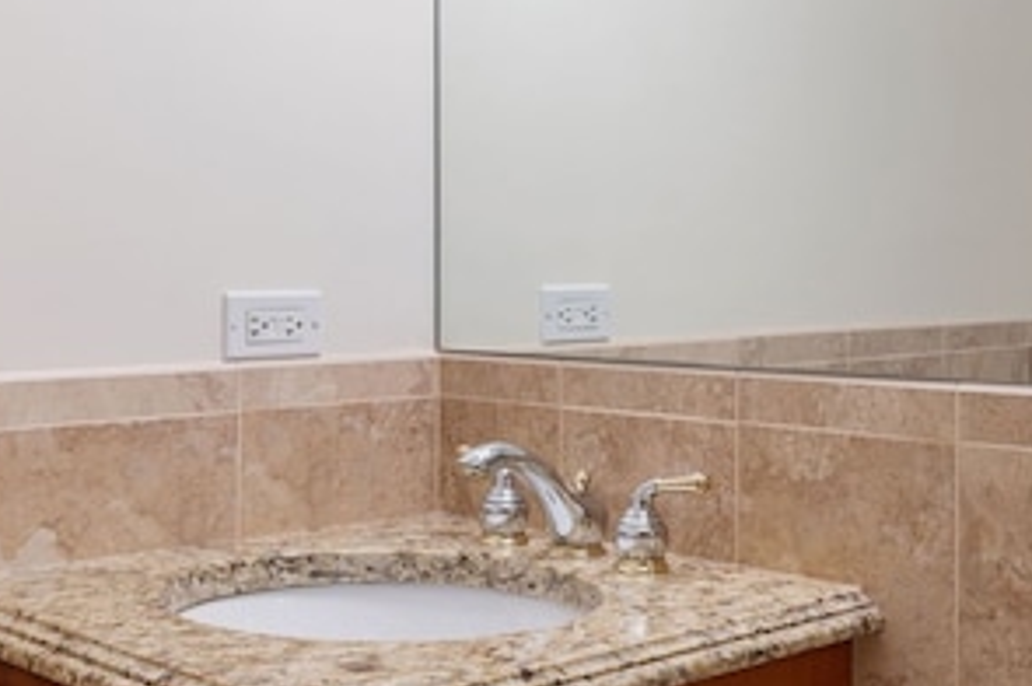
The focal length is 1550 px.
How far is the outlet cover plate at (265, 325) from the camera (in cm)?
188.5
